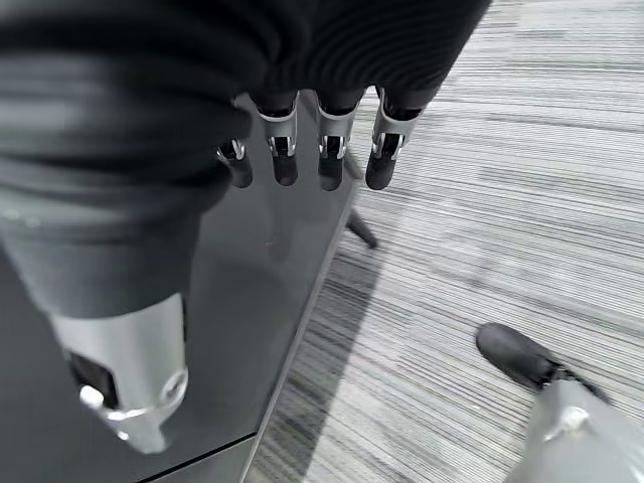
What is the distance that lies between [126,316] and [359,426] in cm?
61.4

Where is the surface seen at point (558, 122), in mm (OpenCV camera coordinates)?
(453, -241, 571)

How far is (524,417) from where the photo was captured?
1.596 ft

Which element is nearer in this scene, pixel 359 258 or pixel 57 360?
pixel 57 360

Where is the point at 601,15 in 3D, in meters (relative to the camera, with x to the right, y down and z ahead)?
(0.552, -0.451, 0.578)

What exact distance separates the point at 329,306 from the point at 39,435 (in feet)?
1.720

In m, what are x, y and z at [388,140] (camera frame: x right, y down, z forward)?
(0.035, -0.050, 0.137)

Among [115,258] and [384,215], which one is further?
[384,215]

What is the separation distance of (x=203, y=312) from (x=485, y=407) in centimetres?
48.2

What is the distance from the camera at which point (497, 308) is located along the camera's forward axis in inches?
21.19

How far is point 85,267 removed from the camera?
6.4cm

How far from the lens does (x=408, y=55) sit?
2.83 inches

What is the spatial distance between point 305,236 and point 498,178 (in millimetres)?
428

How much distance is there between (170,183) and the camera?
6.5 cm

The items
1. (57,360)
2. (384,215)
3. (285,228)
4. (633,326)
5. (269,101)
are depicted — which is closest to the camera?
(269,101)

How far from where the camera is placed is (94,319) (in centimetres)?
7.0

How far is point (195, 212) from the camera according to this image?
0.247 feet

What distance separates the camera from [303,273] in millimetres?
407

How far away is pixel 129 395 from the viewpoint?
0.083 m

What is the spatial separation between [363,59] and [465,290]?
0.573m

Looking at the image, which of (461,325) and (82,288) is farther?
(461,325)

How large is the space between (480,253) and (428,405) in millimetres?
283

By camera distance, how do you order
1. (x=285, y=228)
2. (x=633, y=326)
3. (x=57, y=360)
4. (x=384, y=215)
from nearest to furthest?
(x=57, y=360), (x=285, y=228), (x=633, y=326), (x=384, y=215)
